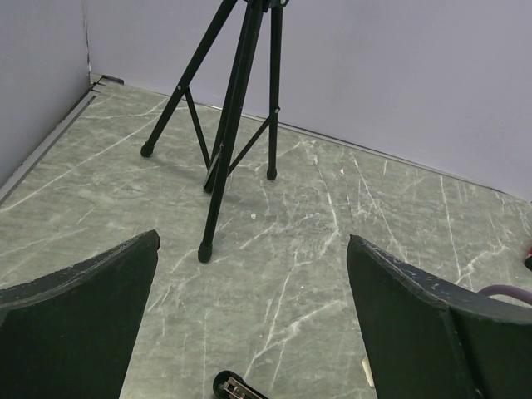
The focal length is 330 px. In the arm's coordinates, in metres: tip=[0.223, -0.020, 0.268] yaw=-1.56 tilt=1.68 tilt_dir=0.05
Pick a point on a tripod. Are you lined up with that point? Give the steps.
Tripod: pixel (220, 166)
Spot straight below the gripper: (180, 397)
Gap right in the image ≈ -0.011 m (as if seen from straight overhead; perspective puts the point's pixel right of the landing spot)
Gap up in the image ≈ 0.203 m
Image right, in the arm's axes = (cos(yaw), sin(yaw)) = (cos(-1.56), sin(-1.56)) = (0.011, -1.000)
Image up, in the arm's axes = (-sin(yaw), cos(yaw)) = (1.000, 0.011)
Move = gap right · image right + gap up · image up = -0.011 · (0.011, -1.000) + 0.203 · (1.000, 0.011) = (0.203, 0.013) m
Goal = tip + move = (0.223, -0.020) + (0.203, 0.013) = (0.426, -0.007) m
Distance to move = √(0.203² + 0.013²) = 0.203 m
Lined up (within 0.02 m)? 0.203 ≥ 0.02, so no
